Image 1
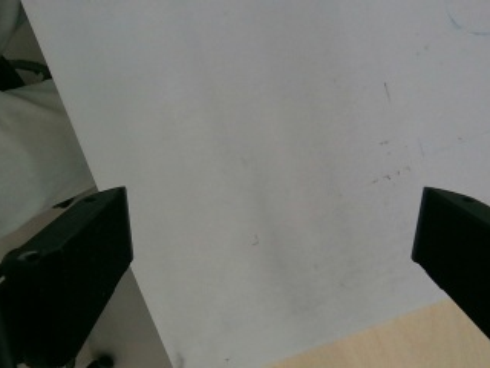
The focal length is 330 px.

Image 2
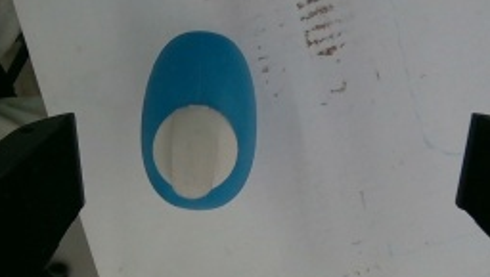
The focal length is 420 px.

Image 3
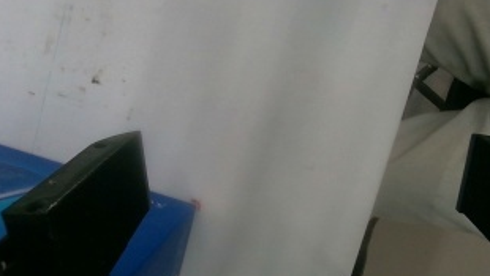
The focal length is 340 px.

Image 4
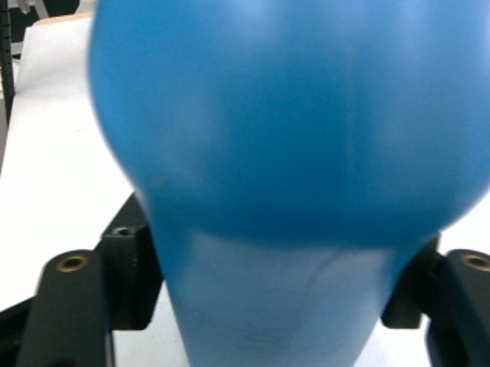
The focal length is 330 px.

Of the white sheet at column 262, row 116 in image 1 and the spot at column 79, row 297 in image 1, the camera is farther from the white sheet at column 262, row 116 in image 1.
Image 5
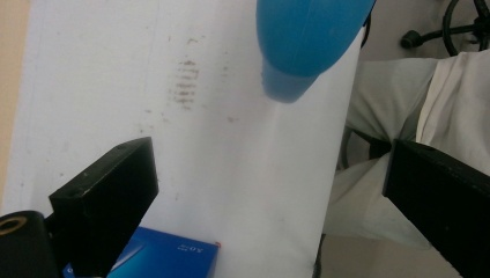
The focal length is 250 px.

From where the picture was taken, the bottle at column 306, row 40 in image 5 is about 11.0 centimetres away.
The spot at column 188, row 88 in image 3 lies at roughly 29.4 centimetres from the camera.
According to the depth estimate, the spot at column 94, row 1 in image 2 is 32.7 centimetres from the camera.
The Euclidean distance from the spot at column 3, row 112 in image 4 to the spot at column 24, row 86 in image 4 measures 145.6 centimetres.
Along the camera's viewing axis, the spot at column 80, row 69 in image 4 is 35.9 centimetres out.
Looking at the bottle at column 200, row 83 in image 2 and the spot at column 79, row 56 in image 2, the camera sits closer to the bottle at column 200, row 83 in image 2.
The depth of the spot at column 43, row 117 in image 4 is 29.7 centimetres.
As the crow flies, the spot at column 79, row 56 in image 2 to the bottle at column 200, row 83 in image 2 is 20.3 centimetres.
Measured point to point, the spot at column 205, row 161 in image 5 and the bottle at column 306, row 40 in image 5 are 28.9 centimetres apart.
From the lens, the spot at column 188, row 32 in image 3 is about 29.0 centimetres away.
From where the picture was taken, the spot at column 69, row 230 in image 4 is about 21.0 centimetres away.
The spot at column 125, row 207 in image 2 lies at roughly 35.6 centimetres from the camera.
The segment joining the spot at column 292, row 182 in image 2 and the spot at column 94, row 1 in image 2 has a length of 22.3 centimetres.
